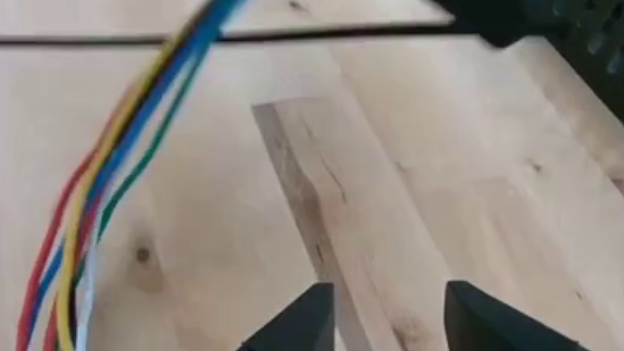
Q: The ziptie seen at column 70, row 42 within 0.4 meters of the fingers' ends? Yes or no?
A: yes
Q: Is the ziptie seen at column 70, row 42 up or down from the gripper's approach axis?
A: up
